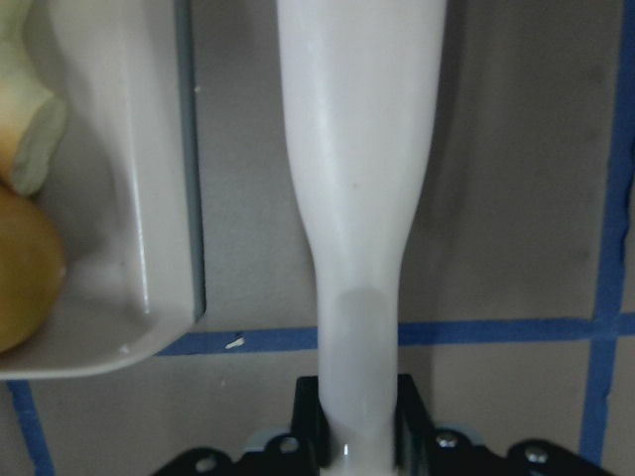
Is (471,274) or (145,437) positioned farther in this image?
(145,437)

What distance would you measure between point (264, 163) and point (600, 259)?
0.126 m

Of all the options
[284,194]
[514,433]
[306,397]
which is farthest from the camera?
[514,433]

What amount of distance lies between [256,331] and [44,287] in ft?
0.248

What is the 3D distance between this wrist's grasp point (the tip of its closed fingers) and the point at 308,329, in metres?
0.034

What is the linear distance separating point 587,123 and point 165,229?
150mm

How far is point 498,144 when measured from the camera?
156 mm

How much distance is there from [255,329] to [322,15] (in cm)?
11.8

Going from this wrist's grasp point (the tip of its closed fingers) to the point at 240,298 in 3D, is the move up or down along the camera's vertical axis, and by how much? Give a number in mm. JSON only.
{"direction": "up", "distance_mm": 35}

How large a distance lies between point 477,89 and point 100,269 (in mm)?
149

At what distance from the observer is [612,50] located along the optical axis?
14.5cm

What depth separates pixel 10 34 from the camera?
5.82 inches

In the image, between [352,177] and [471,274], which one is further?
[471,274]

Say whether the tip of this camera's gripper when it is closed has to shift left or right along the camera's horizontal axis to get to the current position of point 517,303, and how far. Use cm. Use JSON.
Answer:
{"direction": "right", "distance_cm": 6.2}

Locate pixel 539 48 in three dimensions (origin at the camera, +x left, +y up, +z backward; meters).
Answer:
(-0.070, 0.061, -0.146)

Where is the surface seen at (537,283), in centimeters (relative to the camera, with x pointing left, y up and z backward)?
(-8.1, -1.6, -17.0)

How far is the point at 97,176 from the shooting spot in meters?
0.163

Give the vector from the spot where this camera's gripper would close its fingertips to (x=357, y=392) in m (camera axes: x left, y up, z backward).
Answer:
(0.001, 0.016, 0.034)

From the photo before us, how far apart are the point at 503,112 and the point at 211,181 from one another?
10.3cm

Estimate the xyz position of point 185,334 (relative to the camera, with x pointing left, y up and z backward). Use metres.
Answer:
(0.054, -0.038, -0.185)

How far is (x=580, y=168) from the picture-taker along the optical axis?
0.157 m

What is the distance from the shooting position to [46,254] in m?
0.150

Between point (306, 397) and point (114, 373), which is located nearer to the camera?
point (306, 397)

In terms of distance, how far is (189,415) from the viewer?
0.196 meters

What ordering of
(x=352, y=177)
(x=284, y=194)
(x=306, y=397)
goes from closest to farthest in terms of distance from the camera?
(x=352, y=177)
(x=306, y=397)
(x=284, y=194)

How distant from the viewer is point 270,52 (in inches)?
5.96

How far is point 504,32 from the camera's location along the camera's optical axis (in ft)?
0.477
